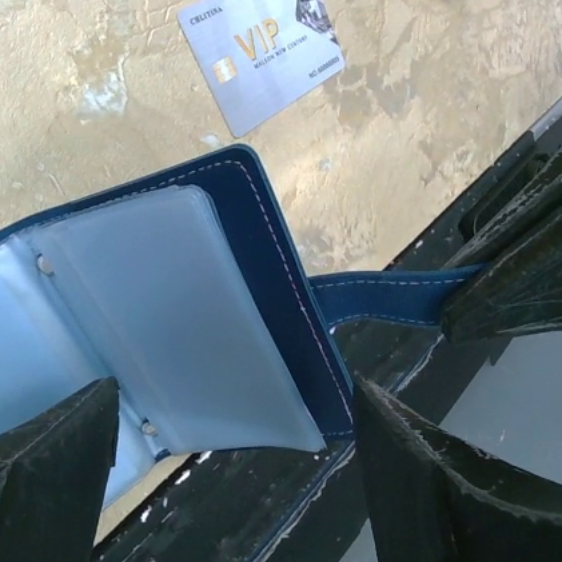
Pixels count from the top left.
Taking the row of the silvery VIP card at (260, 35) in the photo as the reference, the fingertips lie below it.
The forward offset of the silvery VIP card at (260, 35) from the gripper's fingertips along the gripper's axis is 16 centimeters.
